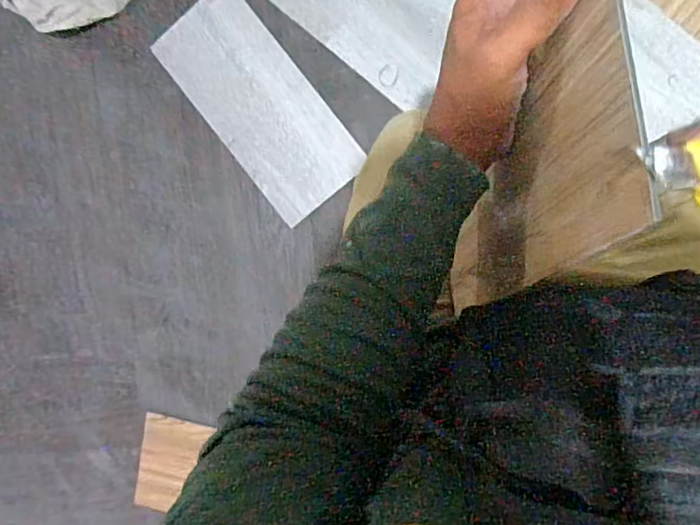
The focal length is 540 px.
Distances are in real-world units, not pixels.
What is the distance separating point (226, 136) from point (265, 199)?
0.345 ft

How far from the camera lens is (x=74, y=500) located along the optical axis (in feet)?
2.972

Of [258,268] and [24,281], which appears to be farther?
[24,281]

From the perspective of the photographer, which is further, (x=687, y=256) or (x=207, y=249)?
(x=207, y=249)

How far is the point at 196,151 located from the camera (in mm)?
816

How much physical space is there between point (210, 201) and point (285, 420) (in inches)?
22.62

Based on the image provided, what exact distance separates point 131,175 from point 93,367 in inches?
11.73

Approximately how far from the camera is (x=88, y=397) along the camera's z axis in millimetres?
875

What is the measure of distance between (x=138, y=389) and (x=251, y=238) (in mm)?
295

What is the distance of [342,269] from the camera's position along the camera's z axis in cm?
32.3

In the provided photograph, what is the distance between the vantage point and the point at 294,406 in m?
0.301

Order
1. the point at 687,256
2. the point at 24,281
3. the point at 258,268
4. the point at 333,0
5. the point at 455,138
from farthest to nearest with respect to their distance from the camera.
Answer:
1. the point at 24,281
2. the point at 258,268
3. the point at 333,0
4. the point at 455,138
5. the point at 687,256

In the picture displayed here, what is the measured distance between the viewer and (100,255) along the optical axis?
0.866 meters

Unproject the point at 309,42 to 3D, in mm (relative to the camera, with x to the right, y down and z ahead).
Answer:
(-53, -304, 747)

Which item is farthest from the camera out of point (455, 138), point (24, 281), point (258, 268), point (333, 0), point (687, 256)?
point (24, 281)

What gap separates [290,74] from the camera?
76.5cm

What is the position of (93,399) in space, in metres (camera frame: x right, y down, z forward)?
(-0.384, 0.207, 0.874)

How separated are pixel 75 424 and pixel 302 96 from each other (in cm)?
60.3

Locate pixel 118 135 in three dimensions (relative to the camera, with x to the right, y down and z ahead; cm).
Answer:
(-33.7, -18.8, 83.7)

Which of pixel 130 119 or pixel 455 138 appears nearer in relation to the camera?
pixel 455 138

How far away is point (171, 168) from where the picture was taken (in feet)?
2.721

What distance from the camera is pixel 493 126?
290mm

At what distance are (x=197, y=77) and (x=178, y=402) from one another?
0.478 metres
